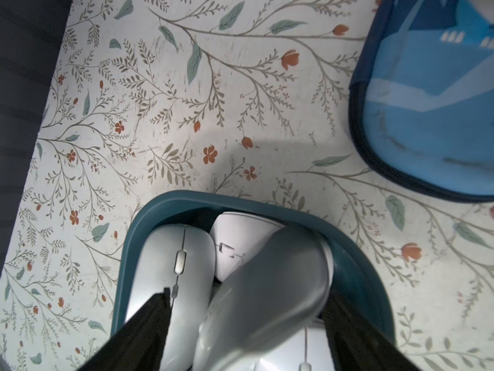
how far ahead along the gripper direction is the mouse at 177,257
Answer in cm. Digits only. 4.6
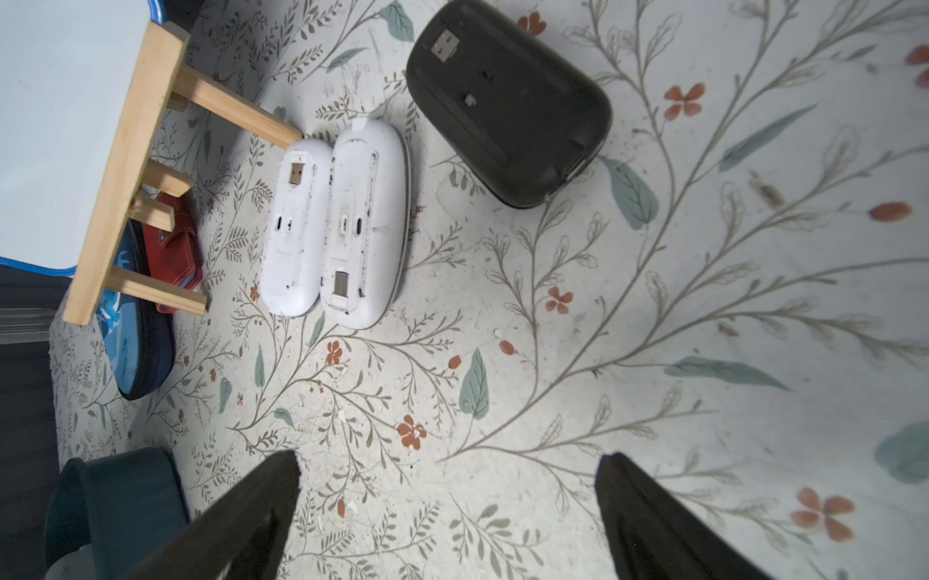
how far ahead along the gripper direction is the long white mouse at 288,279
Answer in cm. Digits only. 12.8
